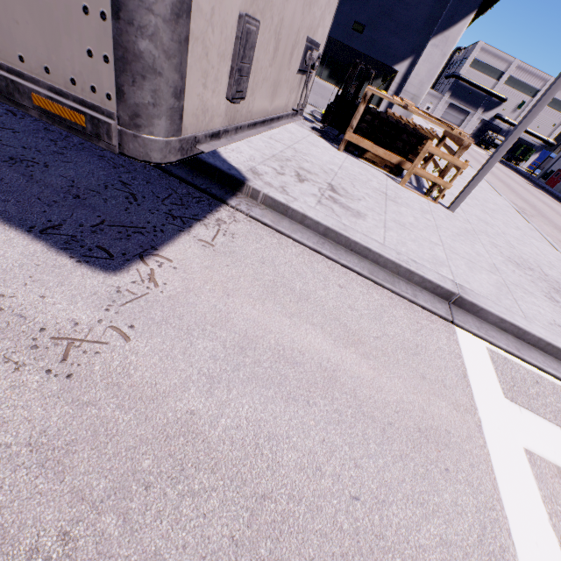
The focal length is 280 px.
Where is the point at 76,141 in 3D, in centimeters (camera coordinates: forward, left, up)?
(384, 279, 190)

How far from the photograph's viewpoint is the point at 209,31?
1.14 metres

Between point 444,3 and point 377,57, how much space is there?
2.61m

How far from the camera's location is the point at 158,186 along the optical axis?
3.78 meters

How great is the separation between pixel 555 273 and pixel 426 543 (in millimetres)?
8097

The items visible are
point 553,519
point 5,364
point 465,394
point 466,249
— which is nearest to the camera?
point 5,364

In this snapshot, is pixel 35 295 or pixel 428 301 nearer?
pixel 35 295

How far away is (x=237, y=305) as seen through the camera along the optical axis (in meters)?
2.77

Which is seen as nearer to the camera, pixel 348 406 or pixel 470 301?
pixel 348 406

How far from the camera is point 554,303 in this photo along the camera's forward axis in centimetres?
538

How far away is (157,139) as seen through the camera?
1.18 meters

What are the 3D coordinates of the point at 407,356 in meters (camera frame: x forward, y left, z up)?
(3.14, -1.42, -0.85)

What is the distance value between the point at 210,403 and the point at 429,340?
2.80m

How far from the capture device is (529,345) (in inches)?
166

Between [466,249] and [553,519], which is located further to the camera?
[466,249]

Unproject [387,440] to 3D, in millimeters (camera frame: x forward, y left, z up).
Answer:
(2309, -884, -1317)

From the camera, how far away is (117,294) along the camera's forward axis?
2.36 m

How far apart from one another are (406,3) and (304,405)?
1501cm

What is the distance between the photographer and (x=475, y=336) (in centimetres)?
397

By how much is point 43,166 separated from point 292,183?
3.39 m

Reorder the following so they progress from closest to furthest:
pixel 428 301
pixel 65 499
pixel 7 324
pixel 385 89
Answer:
pixel 65 499, pixel 7 324, pixel 428 301, pixel 385 89

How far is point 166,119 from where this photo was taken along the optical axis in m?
1.15

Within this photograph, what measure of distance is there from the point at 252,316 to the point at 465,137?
24.2 ft
